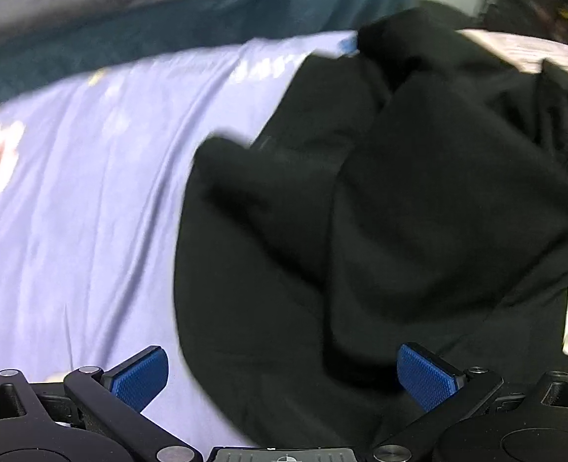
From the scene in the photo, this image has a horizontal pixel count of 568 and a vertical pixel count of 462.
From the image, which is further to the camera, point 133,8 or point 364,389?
point 133,8

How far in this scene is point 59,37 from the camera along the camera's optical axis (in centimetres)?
74.1

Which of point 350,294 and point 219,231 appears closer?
point 350,294

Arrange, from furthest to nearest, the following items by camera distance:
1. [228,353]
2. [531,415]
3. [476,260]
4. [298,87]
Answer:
[298,87] → [228,353] → [476,260] → [531,415]

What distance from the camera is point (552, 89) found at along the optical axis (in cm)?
24.0

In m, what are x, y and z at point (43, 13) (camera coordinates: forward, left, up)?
(0.668, 0.615, 0.577)

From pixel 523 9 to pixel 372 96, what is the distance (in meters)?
0.991

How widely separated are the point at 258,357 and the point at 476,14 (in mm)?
1511

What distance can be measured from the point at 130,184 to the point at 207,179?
102 mm

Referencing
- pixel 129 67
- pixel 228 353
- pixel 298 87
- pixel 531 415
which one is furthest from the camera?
pixel 129 67

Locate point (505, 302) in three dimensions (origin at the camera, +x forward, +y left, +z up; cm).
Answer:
(21.2, -15.0, -4.6)

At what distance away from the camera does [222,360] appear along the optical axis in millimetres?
257

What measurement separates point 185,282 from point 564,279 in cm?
29.3

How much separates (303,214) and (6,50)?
42.98 inches

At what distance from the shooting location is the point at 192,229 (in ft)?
0.989

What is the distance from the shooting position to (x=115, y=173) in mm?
355

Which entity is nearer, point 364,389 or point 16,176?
point 364,389

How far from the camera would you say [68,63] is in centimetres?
81.9

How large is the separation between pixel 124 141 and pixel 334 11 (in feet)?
1.871

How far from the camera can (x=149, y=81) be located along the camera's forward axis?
430 mm

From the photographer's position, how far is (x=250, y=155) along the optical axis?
0.932 ft

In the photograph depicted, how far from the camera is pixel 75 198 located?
1.126ft

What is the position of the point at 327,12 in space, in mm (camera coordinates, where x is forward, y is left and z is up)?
(691, -95, 477)
